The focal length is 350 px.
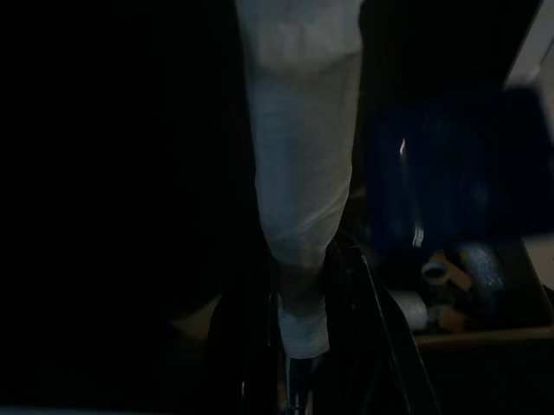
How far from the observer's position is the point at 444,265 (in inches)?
27.62

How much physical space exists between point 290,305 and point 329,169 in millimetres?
47

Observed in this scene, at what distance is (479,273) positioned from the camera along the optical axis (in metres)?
0.72

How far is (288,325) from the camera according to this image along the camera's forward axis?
0.11 metres

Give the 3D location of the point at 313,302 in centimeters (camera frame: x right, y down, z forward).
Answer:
(1.0, 2.7, 10.0)

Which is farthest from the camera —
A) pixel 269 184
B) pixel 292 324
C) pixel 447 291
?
pixel 447 291

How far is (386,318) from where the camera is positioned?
0.233 ft

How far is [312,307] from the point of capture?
10.2 centimetres

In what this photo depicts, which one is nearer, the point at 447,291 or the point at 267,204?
the point at 267,204

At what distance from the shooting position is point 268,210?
68 mm

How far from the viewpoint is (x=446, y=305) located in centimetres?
68.7

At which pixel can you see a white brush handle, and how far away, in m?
(298, 172), 0.064 m

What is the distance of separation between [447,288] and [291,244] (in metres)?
0.72

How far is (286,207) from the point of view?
0.07m

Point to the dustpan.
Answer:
(450, 172)

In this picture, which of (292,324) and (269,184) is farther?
(292,324)

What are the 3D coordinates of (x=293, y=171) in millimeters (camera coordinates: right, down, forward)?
(3, -7, 64)
